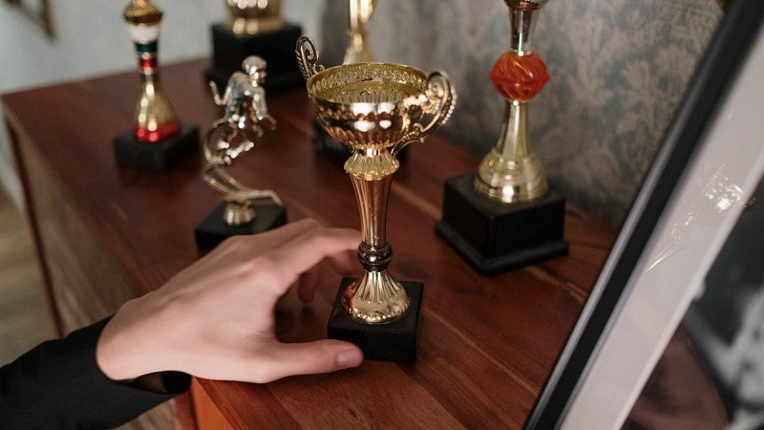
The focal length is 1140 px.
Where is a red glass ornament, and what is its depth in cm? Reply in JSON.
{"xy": [519, 75], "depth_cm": 78.7}
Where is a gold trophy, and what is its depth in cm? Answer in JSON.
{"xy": [371, 168], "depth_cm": 69.2}
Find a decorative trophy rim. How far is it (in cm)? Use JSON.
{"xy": [356, 77], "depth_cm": 71.2}
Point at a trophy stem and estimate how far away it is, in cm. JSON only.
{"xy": [374, 258], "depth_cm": 72.4}
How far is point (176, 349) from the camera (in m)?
0.715
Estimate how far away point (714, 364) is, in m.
0.563
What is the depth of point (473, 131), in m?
1.057
